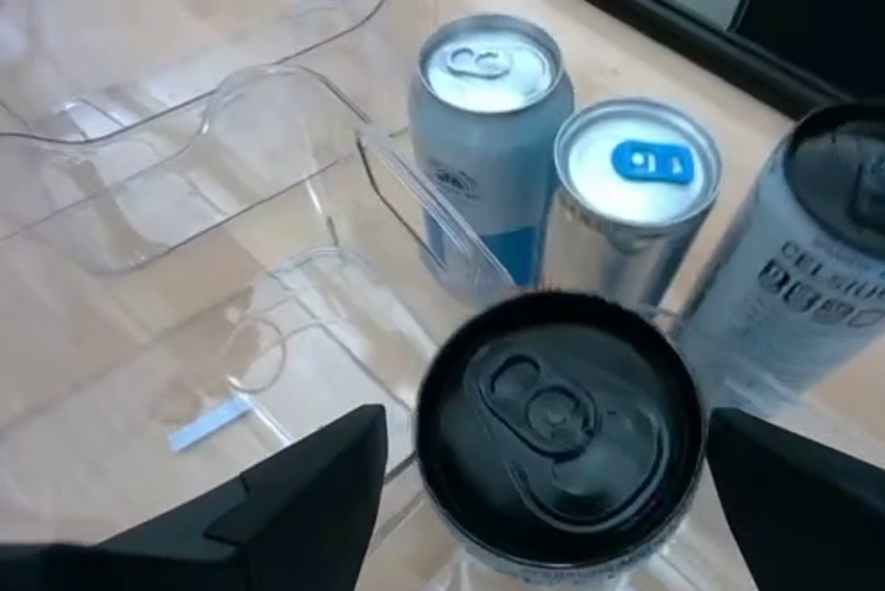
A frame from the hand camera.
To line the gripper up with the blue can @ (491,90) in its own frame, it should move 12 millimetres left and 62 millimetres up.
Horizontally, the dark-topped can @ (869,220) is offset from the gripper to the right.
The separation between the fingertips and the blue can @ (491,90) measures 142 millimetres.
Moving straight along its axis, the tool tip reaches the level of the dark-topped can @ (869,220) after 45 millimetres.
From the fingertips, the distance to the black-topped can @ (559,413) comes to 6 millimetres.
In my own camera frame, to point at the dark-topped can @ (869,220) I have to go up.
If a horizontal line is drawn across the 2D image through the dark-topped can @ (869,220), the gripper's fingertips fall below it.
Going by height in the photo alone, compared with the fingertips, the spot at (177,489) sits lower.
